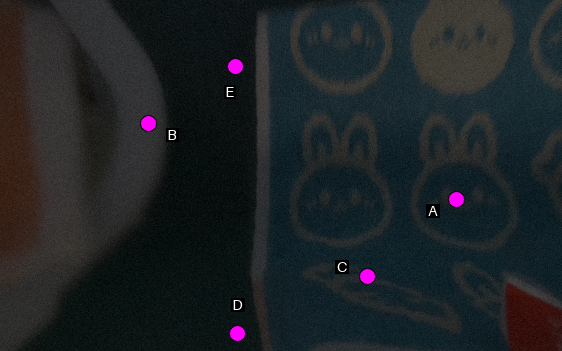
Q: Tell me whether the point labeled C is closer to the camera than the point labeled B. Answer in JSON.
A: {"answer": false}
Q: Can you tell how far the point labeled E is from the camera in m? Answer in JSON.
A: {"answer_m": 0.218}
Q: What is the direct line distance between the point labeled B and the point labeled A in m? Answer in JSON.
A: {"answer_m": 0.142}
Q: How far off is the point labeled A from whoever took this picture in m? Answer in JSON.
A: {"answer_m": 0.186}
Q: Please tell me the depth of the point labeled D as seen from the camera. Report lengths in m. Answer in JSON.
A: {"answer_m": 0.212}
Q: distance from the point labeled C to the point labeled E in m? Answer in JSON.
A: {"answer_m": 0.124}
